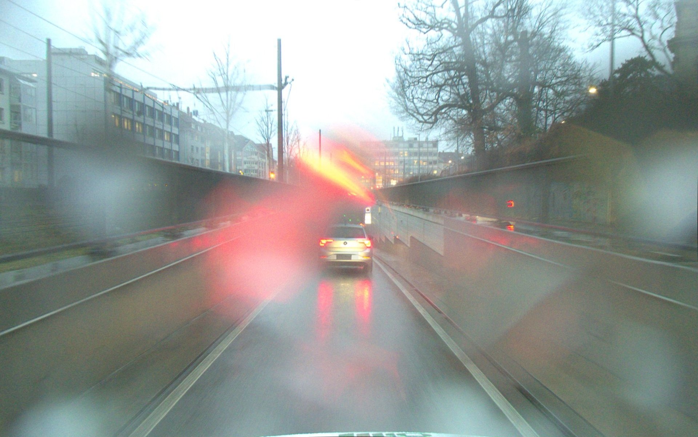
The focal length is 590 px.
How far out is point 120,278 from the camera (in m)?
5.53

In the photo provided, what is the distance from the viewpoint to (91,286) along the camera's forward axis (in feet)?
16.3

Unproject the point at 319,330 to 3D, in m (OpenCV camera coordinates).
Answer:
(-1.01, 3.15, 16.79)

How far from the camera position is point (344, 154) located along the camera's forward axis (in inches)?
2330

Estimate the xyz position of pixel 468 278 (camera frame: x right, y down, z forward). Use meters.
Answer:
(2.51, 1.34, 12.98)

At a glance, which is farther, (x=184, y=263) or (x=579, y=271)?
(x=184, y=263)

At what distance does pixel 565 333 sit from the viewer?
23.8ft

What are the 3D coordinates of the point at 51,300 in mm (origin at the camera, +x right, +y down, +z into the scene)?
(-2235, 597, 4322)

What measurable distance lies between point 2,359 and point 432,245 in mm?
15063

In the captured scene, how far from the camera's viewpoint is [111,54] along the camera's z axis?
9503mm

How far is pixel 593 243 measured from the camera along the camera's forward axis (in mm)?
6813

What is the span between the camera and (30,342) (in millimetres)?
4006

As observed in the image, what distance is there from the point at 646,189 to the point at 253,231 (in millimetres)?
9855

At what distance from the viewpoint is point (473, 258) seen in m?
12.4

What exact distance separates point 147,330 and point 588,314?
15.9ft

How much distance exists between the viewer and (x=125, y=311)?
5697 millimetres

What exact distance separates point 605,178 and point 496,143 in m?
33.0

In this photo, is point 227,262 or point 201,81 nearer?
point 227,262

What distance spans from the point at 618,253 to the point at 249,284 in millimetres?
9166

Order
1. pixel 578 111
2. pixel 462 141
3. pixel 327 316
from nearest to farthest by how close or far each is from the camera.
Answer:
pixel 327 316
pixel 578 111
pixel 462 141

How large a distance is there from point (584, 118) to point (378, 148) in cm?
3684

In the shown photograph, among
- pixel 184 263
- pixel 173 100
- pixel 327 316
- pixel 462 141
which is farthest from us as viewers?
pixel 462 141

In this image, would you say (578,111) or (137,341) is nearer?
(137,341)
